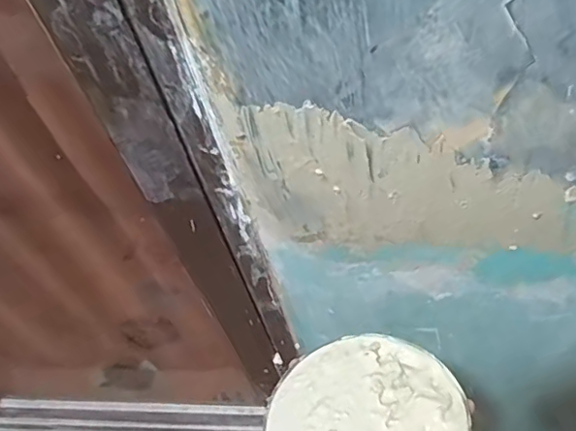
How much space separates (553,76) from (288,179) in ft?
0.829

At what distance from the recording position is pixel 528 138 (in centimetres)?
45.5

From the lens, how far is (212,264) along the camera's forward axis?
0.678 m

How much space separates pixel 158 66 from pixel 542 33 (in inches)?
11.77

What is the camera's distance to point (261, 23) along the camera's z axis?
16.41 inches

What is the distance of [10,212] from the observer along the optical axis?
1189mm

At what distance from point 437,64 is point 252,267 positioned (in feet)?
1.139

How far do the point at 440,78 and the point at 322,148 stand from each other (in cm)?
12.6

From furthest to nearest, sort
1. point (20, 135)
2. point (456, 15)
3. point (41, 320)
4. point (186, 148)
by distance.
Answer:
point (41, 320)
point (20, 135)
point (186, 148)
point (456, 15)

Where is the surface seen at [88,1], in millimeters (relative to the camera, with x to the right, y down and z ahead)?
(-146, -159, 439)

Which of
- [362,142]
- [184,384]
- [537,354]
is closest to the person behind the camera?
[362,142]

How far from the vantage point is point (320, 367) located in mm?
438

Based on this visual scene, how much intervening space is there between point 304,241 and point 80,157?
1.716ft

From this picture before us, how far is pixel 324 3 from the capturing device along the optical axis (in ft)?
1.297

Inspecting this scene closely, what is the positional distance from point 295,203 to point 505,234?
22.3cm

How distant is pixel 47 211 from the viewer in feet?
3.293

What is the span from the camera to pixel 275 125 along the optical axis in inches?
19.25

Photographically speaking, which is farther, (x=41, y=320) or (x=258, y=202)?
(x=41, y=320)

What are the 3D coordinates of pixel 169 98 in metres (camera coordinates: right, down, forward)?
(-0.100, -0.100, 0.494)

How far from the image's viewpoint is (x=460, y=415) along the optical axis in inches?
15.38

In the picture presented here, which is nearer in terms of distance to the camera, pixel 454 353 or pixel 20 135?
pixel 454 353

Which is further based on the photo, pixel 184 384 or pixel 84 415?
pixel 184 384

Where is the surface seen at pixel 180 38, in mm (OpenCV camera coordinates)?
(-80, -135, 440)
